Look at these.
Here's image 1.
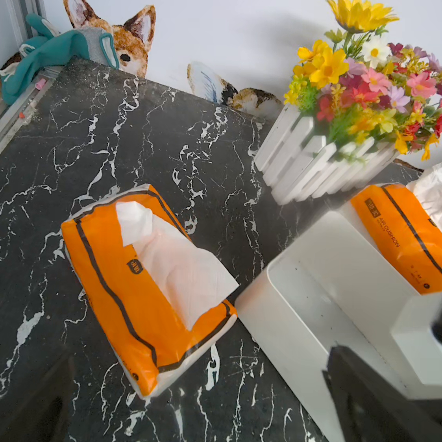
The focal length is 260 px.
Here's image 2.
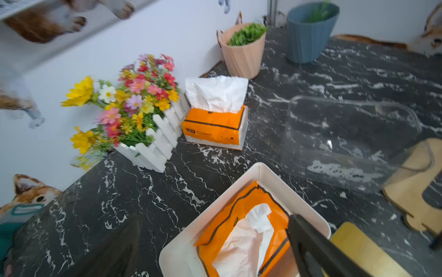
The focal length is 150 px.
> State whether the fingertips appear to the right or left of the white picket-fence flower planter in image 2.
Right.
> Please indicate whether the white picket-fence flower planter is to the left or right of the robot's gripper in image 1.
Right.
